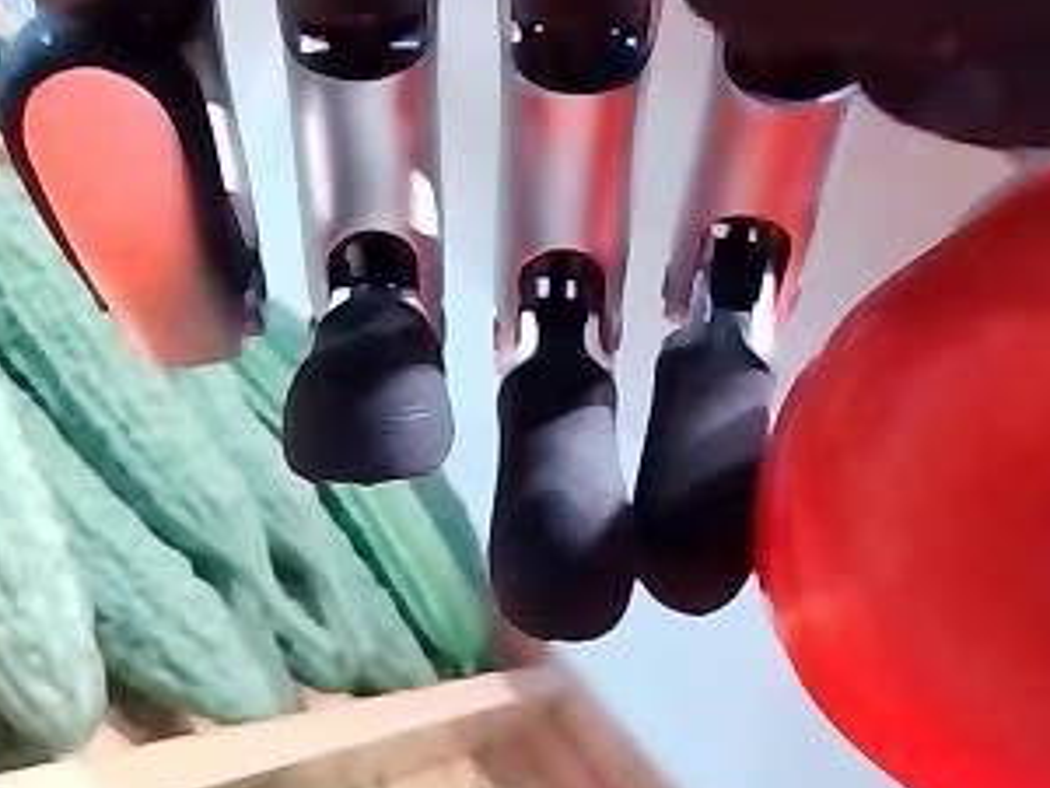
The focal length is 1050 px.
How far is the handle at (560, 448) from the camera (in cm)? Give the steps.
Actual size ~ 1.4 cm
Endpoints: (502, 448), (617, 448)
Apparent size = 617 - 502 = 115 px
Distance from the camera = focal length * actual size / apparent size = 1050 * 1.4 / 115 = 12.8 cm
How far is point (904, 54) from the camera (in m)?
0.066
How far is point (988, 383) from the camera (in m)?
0.073
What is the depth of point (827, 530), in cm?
8.5
